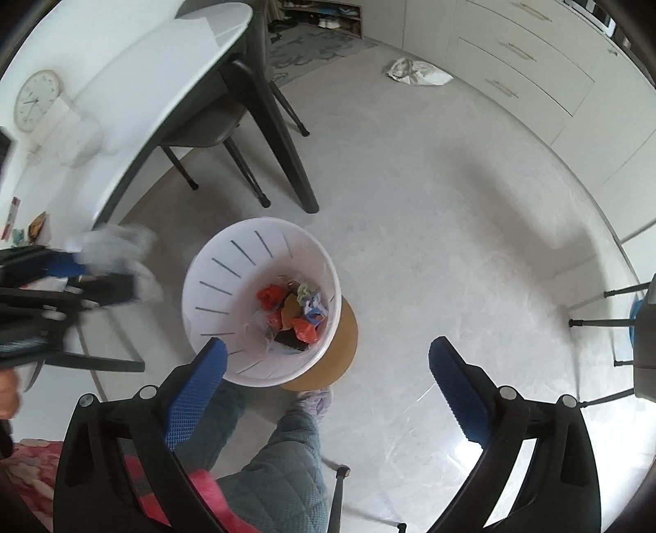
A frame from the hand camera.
Estimate depth: the spot at pixel 295,347. Report lengths in centimetres. Answer in JSON. -> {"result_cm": 48.9}
From the camera's point of view, is the spot at pixel 200,242 more than 40 cm away? Answer in JSON. -> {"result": true}
What's the straight distance from the spot at pixel 222,366 over to the spot at pixel 200,242 (centimetres)? Answer in JSON. -> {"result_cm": 100.3}
Which is more close to camera, the spot at pixel 497,267 or the spot at pixel 324,120? Answer in JSON. -> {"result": "spot at pixel 497,267"}
Find the distance between the spot at pixel 222,366 and the camera. Report lengths in centimetres. Answer in JSON. -> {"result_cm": 10.3}
Is it the case that the spot at pixel 325,59 lies farther from the camera than the spot at pixel 185,340? Answer in JSON. -> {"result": true}
